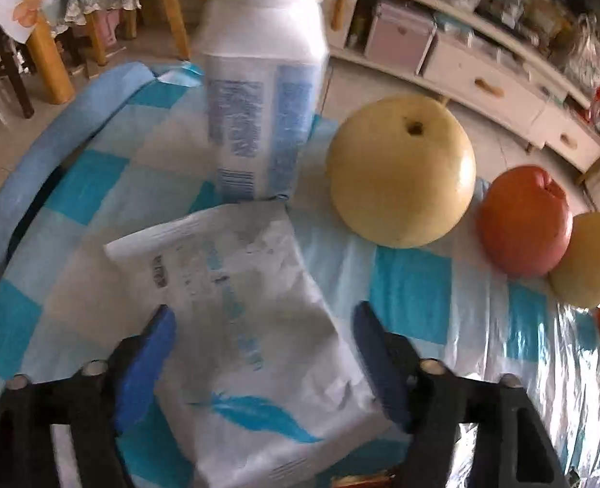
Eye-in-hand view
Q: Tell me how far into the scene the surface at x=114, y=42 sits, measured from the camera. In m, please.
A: about 0.948m
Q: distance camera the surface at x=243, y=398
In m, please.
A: about 0.102m
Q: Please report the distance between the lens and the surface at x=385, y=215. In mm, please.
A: about 136mm
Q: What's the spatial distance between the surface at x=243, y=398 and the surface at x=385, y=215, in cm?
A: about 10.1cm
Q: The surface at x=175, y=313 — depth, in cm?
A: about 11.5cm
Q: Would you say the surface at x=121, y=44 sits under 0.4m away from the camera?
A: no
